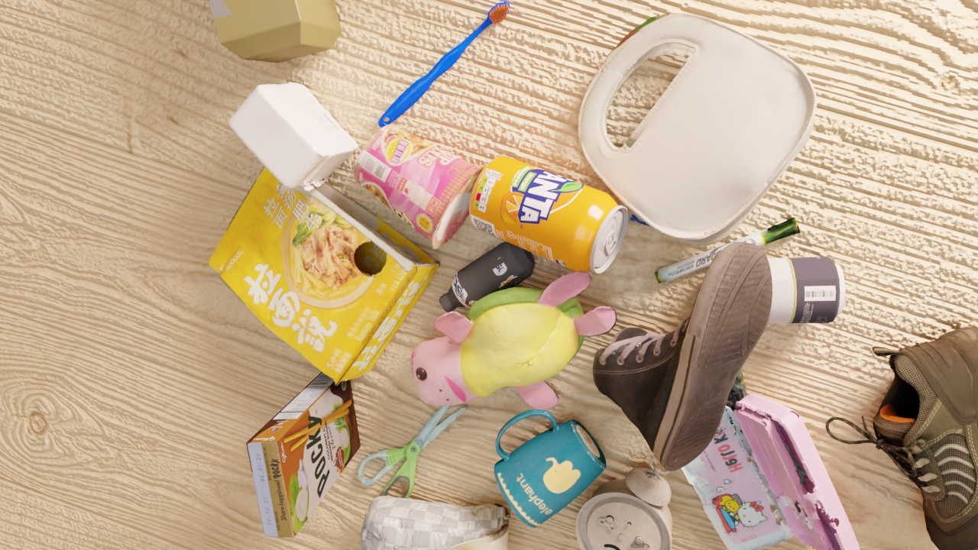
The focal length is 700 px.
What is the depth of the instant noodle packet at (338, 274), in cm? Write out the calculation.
Edges: (233, 217), (398, 330)
Actual span parallel to the image plane ≈ 21.9 cm
Apparent span = √((398 − 233)² + (330 − 217)²) = 200 px
Depth = focal length × actual span ÷ apparent span = 700 × 21.9 ÷ 200 = 76.6 cm
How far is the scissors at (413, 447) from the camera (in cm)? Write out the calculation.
Edges: (442, 406), (384, 494)
Actual span parallel to the image plane ≈ 12.6 cm
Apparent span = √((442 − 384)² + (494 − 406)²) = 105 px
Depth = focal length × actual span ÷ apparent span = 700 × 12.6 ÷ 105 = 84.0 cm
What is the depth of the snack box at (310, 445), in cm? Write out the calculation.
Edges: (350, 384), (259, 511)
Actual span parallel to the image plane ≈ 16.8 cm
Apparent span = √((350 − 259)² + (511 − 384)²) = 156 px
Depth = focal length × actual span ÷ apparent span = 700 × 16.8 ÷ 156 = 75.4 cm
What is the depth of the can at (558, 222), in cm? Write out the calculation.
Edges: (472, 187), (621, 243)
Actual span parallel to the image plane ≈ 15.5 cm
Apparent span = √((621 − 472)² + (243 − 187)²) = 159 px
Depth = focal length × actual span ÷ apparent span = 700 × 15.5 ÷ 159 = 68.2 cm
